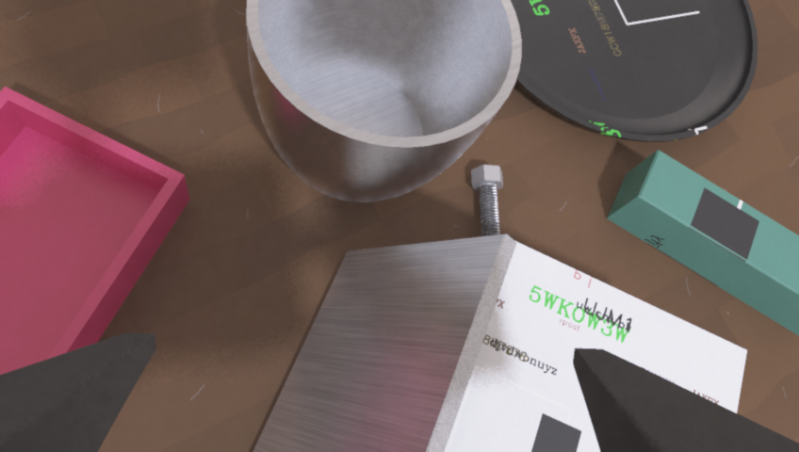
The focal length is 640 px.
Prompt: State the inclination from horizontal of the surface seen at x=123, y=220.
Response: 0°.

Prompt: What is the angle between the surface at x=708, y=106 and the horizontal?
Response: 22°.

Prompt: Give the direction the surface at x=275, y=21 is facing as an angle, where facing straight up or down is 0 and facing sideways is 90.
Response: 84°.

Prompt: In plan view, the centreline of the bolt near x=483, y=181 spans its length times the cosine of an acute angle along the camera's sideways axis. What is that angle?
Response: 89°.

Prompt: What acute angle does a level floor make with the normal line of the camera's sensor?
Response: 66°.

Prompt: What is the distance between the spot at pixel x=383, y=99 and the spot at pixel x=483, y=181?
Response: 0.057 metres.

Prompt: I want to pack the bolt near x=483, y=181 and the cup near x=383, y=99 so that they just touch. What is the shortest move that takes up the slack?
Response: 0.019 metres.

